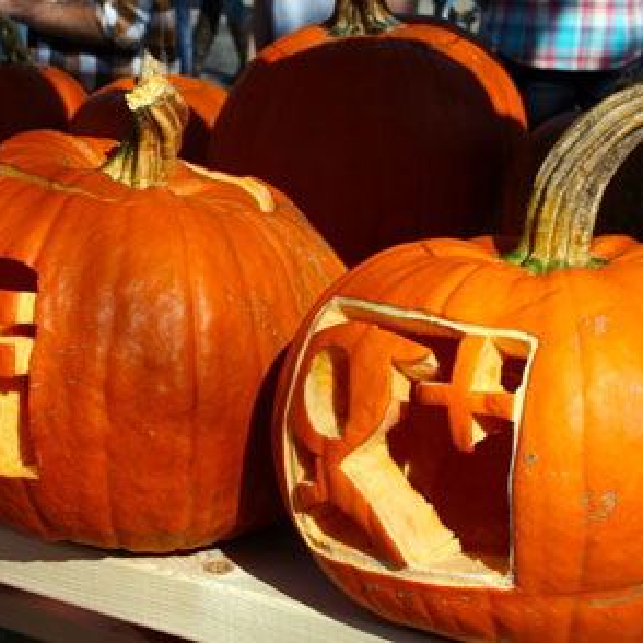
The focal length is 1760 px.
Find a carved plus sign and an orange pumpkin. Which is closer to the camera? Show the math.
Carved plus sign: pixel (471, 392), depth ≈ 109.9 cm
Orange pumpkin: pixel (97, 335), depth ≈ 122.7 cm
Compare the depths: 109.9 < 122.7
Answer: carved plus sign
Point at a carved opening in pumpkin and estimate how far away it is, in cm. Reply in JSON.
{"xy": [410, 442], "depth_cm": 119.8}
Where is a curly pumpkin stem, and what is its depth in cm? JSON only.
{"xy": [591, 173], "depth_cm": 117.8}
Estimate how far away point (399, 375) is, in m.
1.139
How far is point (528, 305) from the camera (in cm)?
112.4
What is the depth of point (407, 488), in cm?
117.1
